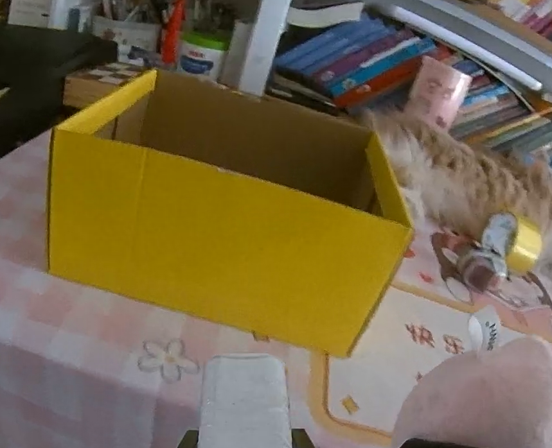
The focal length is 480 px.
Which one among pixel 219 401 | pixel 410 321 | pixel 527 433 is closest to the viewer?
pixel 219 401

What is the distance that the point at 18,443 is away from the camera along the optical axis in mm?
319

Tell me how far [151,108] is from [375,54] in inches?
18.57

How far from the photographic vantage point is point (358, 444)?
0.922 feet

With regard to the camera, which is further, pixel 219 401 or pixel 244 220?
pixel 244 220

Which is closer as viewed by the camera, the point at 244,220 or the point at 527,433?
the point at 527,433

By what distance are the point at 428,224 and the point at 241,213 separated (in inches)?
15.88

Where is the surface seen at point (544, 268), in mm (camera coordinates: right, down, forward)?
(401, 48, 638)

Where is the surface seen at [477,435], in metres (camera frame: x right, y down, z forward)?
(0.076, 0.074, 0.154)

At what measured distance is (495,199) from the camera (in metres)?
0.610

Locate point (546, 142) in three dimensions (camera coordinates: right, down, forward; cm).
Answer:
(51.1, -17.9, 80.9)

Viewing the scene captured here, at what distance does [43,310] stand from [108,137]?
15.3 cm

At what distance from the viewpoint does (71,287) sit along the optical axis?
32.6 centimetres

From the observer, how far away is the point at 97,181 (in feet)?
0.958

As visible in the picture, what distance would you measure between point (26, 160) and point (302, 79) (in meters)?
0.500

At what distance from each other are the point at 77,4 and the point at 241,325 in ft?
2.713

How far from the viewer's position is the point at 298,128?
0.476m

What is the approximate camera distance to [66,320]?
29.8cm

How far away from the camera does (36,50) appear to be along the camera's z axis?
0.702m

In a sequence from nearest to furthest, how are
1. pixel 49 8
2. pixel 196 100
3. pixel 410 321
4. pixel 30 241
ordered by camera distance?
pixel 30 241 < pixel 410 321 < pixel 196 100 < pixel 49 8

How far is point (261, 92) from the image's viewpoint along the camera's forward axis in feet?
2.541

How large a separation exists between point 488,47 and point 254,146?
61.4 cm

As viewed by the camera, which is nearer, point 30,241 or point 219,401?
point 219,401
